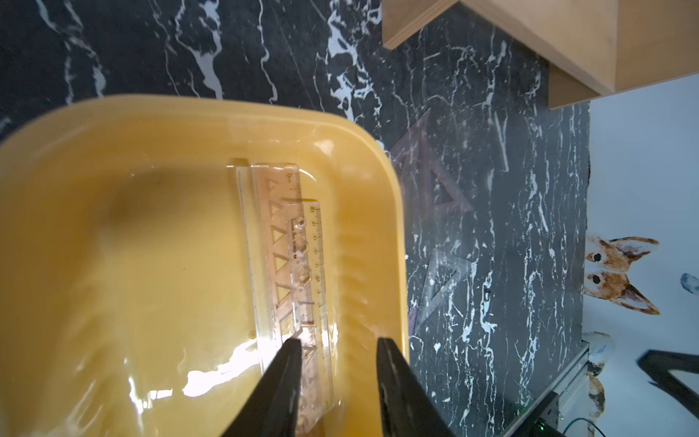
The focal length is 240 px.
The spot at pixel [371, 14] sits 20.8cm from the camera.
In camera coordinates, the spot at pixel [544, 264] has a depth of 42.1cm.
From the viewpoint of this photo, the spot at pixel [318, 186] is 18.2cm away.
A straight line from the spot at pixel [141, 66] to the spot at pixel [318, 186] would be 11.8cm long.
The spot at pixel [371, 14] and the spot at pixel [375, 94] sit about 6.1cm from each other.
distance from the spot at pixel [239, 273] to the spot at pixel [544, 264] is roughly 49.6cm
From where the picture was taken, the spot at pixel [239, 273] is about 15.8cm away.
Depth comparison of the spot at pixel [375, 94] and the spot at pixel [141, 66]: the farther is the spot at pixel [375, 94].
